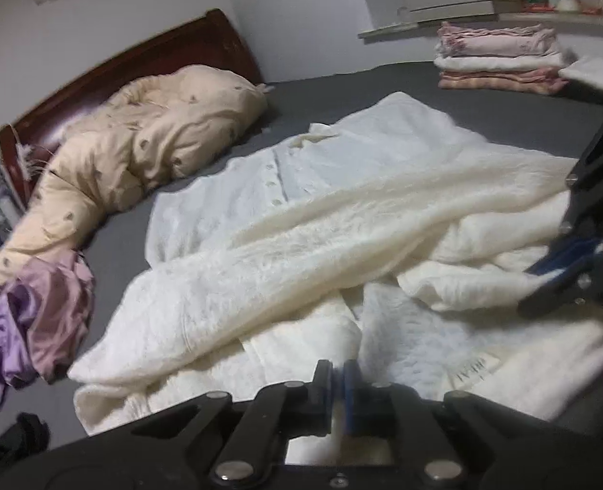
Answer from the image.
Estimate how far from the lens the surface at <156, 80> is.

1240 millimetres.

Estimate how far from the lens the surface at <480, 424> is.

70 millimetres.

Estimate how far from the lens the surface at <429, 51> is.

933 millimetres.

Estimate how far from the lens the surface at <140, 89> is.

1207 millimetres.

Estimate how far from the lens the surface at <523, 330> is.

169 millimetres.

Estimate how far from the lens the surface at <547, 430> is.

58 millimetres.

